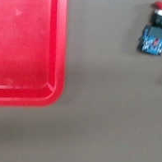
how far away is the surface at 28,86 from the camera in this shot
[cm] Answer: The surface at 28,86 sits about 52.6cm away.
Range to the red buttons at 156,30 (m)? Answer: That's 0.517m.
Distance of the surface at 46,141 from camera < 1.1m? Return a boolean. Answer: true
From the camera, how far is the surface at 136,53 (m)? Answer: It's roughly 0.548m from the lens.
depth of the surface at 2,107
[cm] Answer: Around 52.5cm.
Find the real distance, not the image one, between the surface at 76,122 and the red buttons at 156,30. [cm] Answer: Close to 19.6cm.
